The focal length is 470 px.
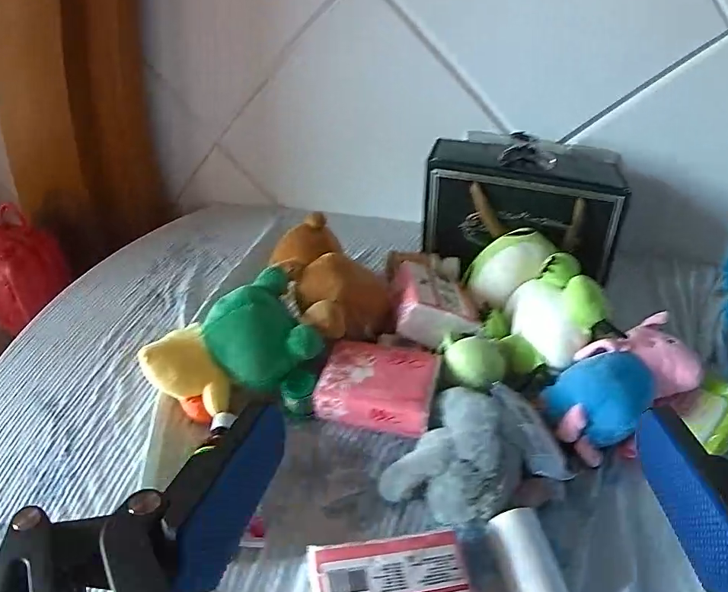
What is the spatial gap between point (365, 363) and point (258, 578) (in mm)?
243

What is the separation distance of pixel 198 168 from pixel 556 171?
67.8 centimetres

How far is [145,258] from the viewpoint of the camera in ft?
2.491

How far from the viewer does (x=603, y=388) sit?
1.295 ft

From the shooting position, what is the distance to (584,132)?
2.124ft

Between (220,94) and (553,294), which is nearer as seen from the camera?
(553,294)

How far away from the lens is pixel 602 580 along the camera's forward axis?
0.312 metres

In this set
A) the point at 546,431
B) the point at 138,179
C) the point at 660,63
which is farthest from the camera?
the point at 138,179

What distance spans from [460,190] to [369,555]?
0.457 metres

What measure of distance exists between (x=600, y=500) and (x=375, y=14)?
716 millimetres

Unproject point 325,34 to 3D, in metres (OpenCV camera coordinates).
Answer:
(-0.078, -0.414, 0.669)

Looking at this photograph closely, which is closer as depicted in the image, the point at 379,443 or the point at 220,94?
the point at 379,443

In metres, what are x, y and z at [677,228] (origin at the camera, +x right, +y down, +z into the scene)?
(0.548, -0.117, 0.685)

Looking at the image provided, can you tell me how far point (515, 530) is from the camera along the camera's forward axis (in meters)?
0.331

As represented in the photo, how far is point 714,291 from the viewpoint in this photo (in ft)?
1.971

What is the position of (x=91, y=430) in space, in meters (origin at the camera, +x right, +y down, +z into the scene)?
(-0.328, 0.157, 0.470)

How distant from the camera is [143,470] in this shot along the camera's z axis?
407 mm

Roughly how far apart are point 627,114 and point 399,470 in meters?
0.617

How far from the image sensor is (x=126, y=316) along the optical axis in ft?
2.086

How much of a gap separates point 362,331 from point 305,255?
4.71 inches

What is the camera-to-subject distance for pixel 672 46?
0.521 metres

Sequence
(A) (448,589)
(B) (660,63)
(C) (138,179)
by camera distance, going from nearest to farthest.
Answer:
1. (A) (448,589)
2. (B) (660,63)
3. (C) (138,179)

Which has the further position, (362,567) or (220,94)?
(220,94)
